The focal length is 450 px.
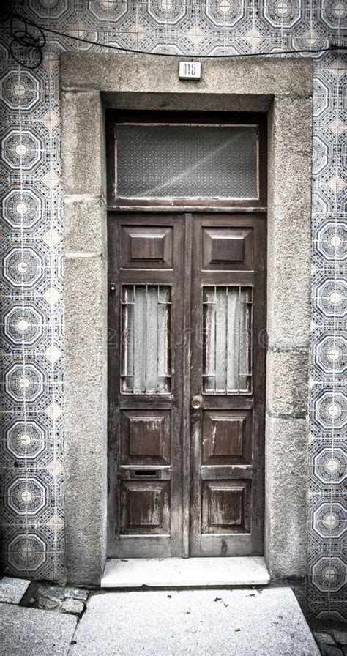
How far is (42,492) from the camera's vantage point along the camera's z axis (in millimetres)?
3076

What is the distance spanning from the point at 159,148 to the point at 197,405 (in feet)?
6.09

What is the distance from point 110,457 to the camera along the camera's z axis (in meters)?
3.24

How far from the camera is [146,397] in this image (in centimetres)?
323

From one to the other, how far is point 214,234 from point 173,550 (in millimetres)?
2307

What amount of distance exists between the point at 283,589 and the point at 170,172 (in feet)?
9.78

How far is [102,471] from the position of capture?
120 inches

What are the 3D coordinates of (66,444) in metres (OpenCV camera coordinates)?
(-0.72, 0.79, 3.03)

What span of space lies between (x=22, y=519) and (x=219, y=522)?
4.56 feet

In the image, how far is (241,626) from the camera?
2662 millimetres

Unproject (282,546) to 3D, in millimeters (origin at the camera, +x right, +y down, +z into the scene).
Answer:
(741, 1489, 3061)

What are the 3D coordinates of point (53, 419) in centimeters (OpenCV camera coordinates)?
(-82, 62, 307)

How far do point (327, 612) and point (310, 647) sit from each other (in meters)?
0.72

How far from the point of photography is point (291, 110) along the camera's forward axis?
9.80 ft

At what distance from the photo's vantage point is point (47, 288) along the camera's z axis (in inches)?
120

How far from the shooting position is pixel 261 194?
3.21 m

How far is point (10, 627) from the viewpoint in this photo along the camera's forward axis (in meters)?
2.60

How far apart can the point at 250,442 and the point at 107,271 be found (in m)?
1.60
